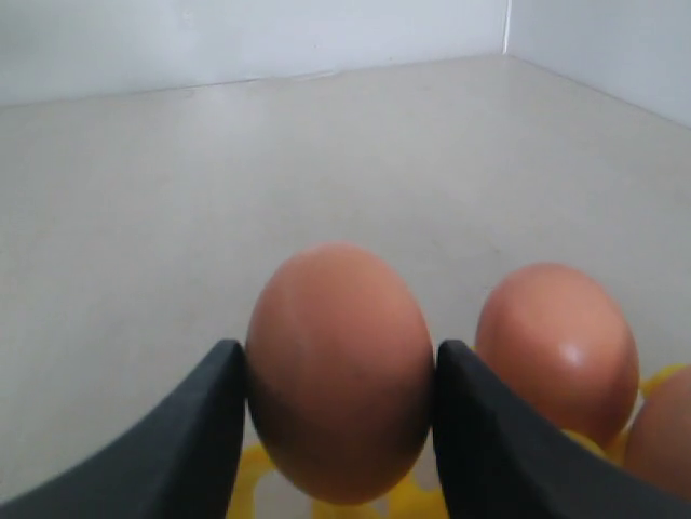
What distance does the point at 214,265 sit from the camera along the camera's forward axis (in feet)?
0.944

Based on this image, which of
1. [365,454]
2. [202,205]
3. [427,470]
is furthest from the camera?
[202,205]

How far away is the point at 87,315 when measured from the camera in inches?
10.07

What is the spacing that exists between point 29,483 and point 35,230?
0.643ft

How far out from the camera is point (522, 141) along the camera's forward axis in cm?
42.6

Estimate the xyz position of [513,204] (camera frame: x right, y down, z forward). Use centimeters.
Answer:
(10.5, -2.0, 33.0)

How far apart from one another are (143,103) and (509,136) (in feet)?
1.289

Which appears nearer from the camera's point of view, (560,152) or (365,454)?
(365,454)

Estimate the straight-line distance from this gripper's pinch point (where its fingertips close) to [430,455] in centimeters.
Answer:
8.1

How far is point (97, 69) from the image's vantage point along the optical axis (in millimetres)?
629

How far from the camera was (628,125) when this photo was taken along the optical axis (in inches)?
17.55

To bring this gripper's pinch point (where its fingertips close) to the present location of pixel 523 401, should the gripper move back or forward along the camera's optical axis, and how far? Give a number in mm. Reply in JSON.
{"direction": "back", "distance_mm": 30}

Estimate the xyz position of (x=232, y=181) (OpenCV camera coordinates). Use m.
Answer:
(-0.080, -0.041, 0.384)

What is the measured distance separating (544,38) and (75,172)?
0.541m

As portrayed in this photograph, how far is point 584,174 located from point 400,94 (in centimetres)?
25.8

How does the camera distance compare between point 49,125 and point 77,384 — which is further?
point 49,125

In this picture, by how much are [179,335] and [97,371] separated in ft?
0.115

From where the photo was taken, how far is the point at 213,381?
0.314 ft

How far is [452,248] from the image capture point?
0.952ft

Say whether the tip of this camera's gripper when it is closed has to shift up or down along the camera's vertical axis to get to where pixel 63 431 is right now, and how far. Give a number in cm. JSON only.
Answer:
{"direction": "down", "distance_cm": 3.9}

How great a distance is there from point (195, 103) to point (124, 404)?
0.435 metres

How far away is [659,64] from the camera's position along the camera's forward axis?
482mm

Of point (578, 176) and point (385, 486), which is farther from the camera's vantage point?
point (578, 176)

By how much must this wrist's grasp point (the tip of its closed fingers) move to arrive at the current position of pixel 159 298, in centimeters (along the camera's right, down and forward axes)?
(-9.1, -0.2, 14.4)

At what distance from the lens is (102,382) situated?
0.216 metres

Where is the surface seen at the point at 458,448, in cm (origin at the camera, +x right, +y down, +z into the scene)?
(2.1, 3.9, 10.0)

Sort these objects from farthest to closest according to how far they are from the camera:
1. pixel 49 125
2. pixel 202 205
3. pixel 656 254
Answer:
pixel 49 125 > pixel 202 205 > pixel 656 254
